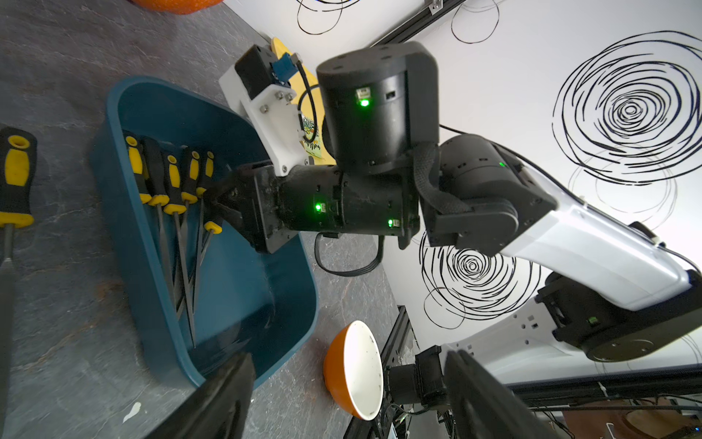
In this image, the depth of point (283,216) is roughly 212 mm.
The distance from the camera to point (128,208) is 158 mm.
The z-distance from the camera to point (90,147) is 200 mm.
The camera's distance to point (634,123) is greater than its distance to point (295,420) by 278 mm.
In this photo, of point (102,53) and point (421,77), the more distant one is point (102,53).
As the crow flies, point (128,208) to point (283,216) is 101 mm.
